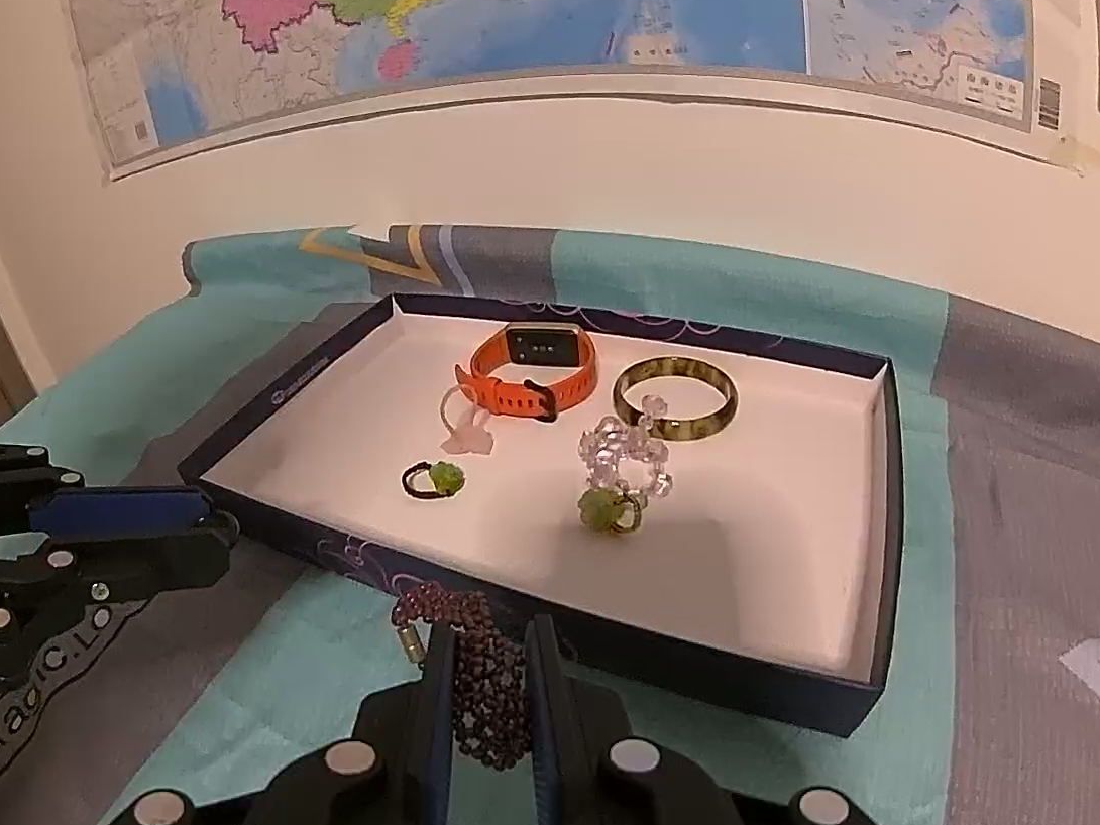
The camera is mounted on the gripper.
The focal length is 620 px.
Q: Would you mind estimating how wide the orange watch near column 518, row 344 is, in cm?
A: 7.2 cm
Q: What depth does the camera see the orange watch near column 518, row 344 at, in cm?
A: 33.4 cm
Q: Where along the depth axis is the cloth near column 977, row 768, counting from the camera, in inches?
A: 5.3 in
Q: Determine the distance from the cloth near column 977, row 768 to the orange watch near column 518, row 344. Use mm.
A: 295 mm
